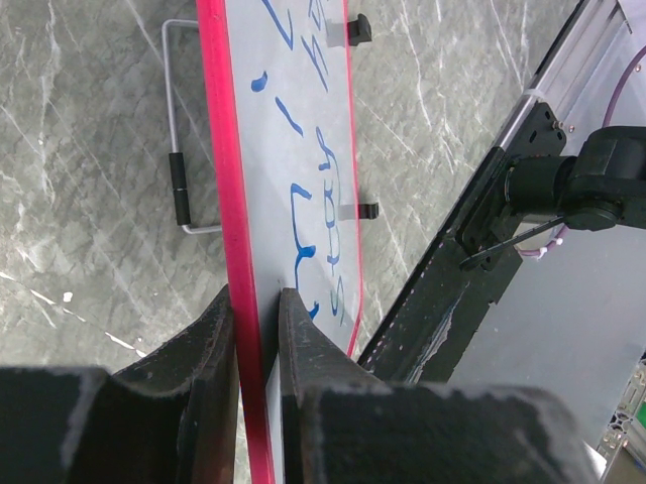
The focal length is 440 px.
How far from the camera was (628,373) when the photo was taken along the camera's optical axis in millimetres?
740

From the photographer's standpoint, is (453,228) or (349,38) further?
(453,228)

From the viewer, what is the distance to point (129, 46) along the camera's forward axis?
0.288 meters

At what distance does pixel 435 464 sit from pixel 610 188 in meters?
0.437

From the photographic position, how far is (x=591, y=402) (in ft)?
2.261

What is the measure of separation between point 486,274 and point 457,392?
0.508m

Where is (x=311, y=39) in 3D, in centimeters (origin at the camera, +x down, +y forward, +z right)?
(-9.6, 20.7, -0.6)

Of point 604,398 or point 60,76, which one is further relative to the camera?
point 604,398

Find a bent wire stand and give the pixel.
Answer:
(173, 121)

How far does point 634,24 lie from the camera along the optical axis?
60.6 cm

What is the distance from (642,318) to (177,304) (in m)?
0.747

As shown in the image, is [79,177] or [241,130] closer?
[241,130]

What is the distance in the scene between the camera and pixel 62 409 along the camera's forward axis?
0.031 metres

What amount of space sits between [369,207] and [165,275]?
188 mm

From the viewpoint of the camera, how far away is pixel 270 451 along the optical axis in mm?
118

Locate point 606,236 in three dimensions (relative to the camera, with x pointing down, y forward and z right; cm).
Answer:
(-0.8, 64.6, 39.4)

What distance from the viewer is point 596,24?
57.3 centimetres

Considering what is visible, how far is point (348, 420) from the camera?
33mm
